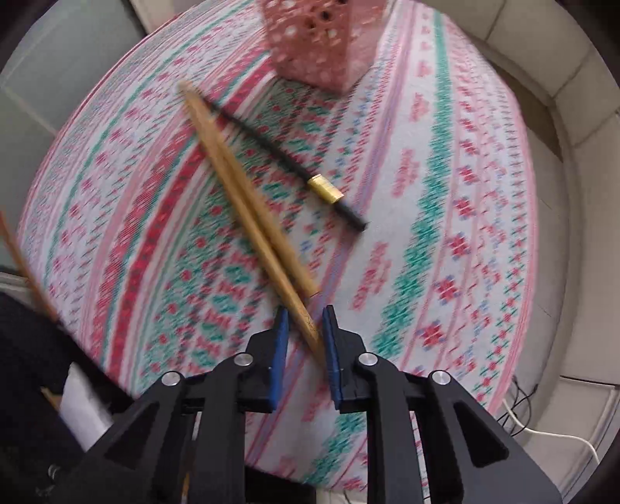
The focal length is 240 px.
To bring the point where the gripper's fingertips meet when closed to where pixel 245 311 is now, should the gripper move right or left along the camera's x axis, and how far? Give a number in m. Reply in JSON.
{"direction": "left", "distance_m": 0.031}

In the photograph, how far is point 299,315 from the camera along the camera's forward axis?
107 mm

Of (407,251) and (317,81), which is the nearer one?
(407,251)

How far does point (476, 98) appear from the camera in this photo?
0.459 ft

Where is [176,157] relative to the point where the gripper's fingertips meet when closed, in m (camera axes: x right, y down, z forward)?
(-0.087, -0.102, 0.003)

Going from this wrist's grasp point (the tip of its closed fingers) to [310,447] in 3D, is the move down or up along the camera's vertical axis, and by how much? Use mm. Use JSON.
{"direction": "down", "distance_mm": 65}

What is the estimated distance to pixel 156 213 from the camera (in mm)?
125

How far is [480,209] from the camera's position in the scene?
0.119 m

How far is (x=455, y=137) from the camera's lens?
130 millimetres

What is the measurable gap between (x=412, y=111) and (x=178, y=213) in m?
0.169

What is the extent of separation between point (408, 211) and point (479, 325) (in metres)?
0.079

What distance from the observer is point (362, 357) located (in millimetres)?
77

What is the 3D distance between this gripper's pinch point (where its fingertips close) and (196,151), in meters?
0.127

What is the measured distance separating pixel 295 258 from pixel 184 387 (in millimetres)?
75

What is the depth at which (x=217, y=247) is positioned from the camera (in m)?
0.119

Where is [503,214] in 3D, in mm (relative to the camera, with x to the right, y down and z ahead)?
(134, -28, 117)

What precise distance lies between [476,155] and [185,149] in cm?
20.4

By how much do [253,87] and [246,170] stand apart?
7.9 centimetres

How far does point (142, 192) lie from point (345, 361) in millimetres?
155

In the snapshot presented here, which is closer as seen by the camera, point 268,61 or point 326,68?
point 326,68

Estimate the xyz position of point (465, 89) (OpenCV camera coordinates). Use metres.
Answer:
(0.149, -0.155, 0.142)

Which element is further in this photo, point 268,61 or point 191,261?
point 268,61

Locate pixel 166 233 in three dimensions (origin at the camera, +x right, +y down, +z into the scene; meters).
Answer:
(-0.081, -0.013, 0.122)

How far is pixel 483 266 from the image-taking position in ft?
0.367

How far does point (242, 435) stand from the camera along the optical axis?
5.4 centimetres
